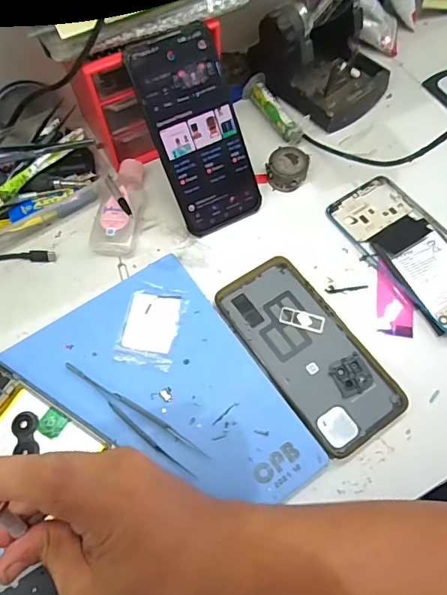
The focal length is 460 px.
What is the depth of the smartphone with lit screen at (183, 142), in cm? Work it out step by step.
Edges: (162, 35), (229, 224)
Real span parallel to the image plane ≈ 17.7 cm
Apparent span = √((229 − 162)² + (224 − 35)²) = 201 px
Depth = focal length × real span / apparent span = 460 × 17.7 / 201 = 40.5 cm
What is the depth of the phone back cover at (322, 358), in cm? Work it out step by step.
Edges: (247, 272), (373, 436)
Real span parallel to the image plane ≈ 17.1 cm
Apparent span = √((373 − 247)² + (436 − 272)²) = 207 px
Depth = focal length × real span / apparent span = 460 × 17.1 / 207 = 38.0 cm
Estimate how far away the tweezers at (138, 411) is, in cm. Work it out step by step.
Edges: (65, 364), (195, 477)
Real span parallel to the image plane ≈ 13.1 cm
Apparent span = √((195 − 65)² + (477 − 364)²) = 172 px
Depth = focal length × real span / apparent span = 460 × 13.1 / 172 = 35.0 cm
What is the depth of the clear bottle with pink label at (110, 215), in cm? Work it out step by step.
Edges: (129, 159), (110, 256)
Real span parallel to the image plane ≈ 9.4 cm
Apparent span = √((129 − 110)² + (256 − 159)²) = 99 px
Depth = focal length × real span / apparent span = 460 × 9.4 / 99 = 43.7 cm
